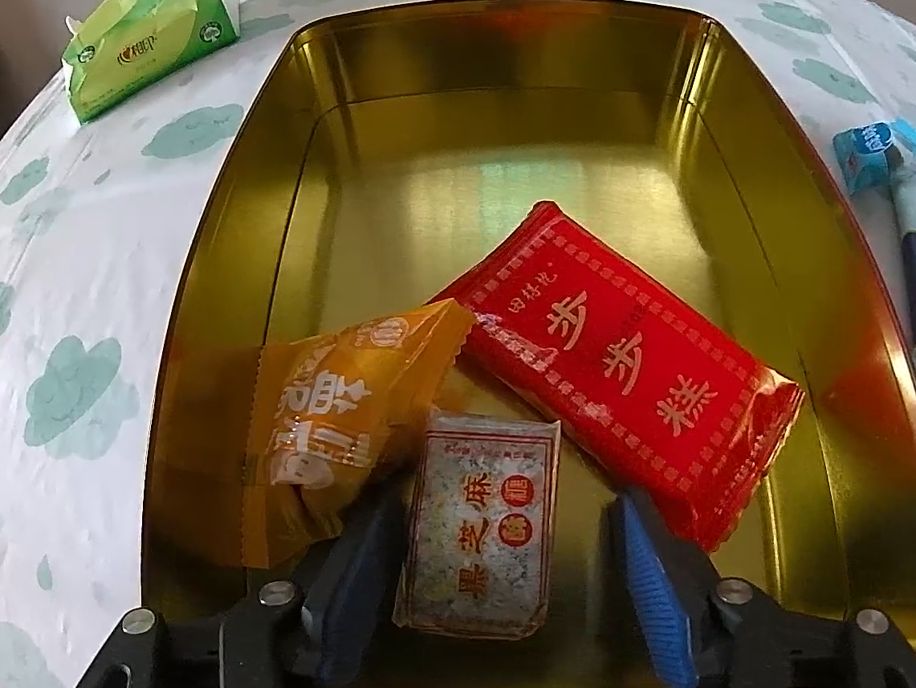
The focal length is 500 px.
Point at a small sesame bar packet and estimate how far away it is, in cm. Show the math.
Position in the image: (480, 523)
Edges: (411, 521), (552, 536)
Apparent size = √((552 − 411)² + (536 − 521)²) = 142 px
Real size ≈ 3.1 cm
Distance from the camera = focal length × real size / apparent size = 500 × 3.1 / 142 = 10.9 cm
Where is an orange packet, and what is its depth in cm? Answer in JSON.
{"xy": [341, 410], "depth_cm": 10.4}
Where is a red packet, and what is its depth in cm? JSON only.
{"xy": [630, 362], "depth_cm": 12.9}
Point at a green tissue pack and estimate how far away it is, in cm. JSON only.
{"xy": [148, 34], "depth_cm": 20.1}
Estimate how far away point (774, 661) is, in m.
0.06
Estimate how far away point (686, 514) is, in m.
0.11
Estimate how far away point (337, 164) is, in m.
0.18
